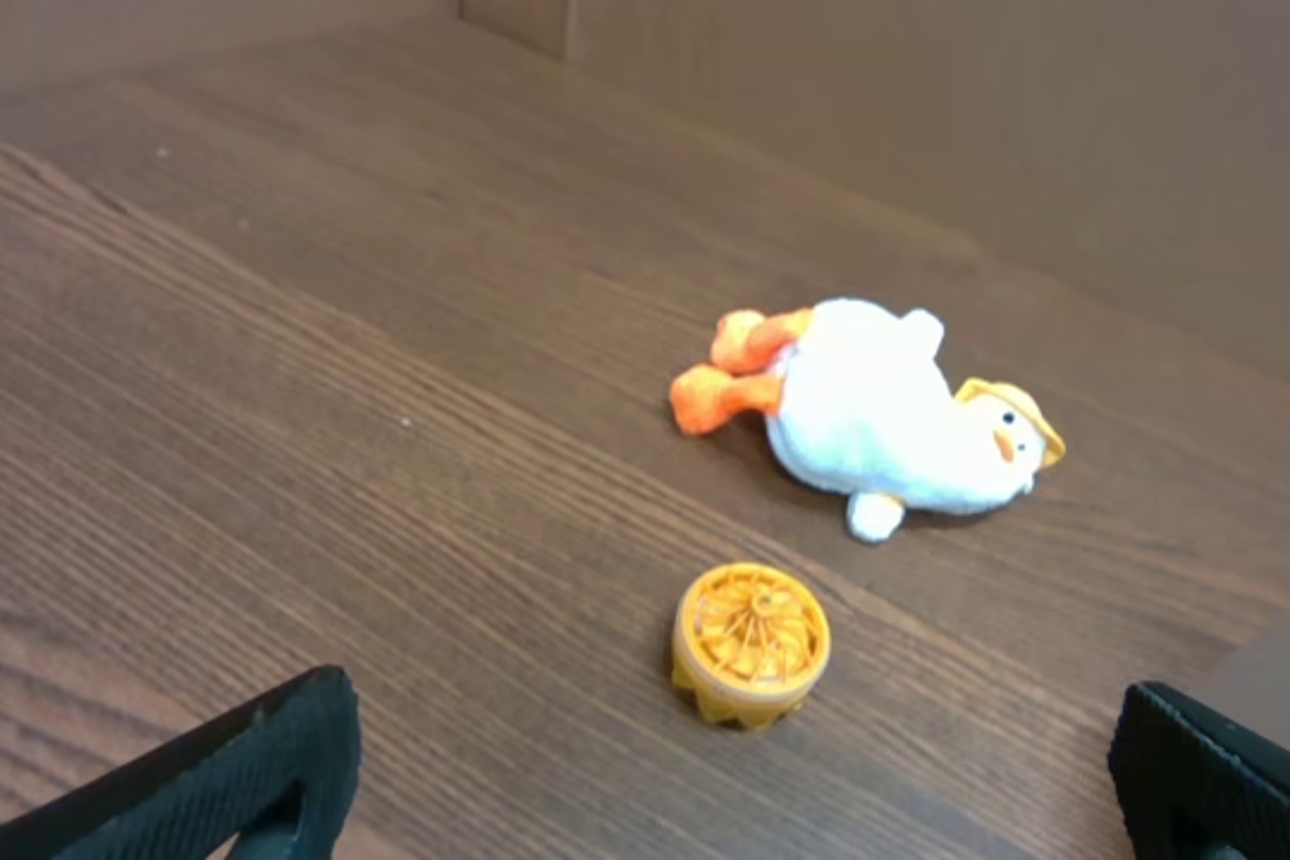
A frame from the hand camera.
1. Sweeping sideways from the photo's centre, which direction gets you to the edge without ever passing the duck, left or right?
Left.
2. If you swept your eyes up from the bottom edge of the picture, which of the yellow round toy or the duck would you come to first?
The yellow round toy.
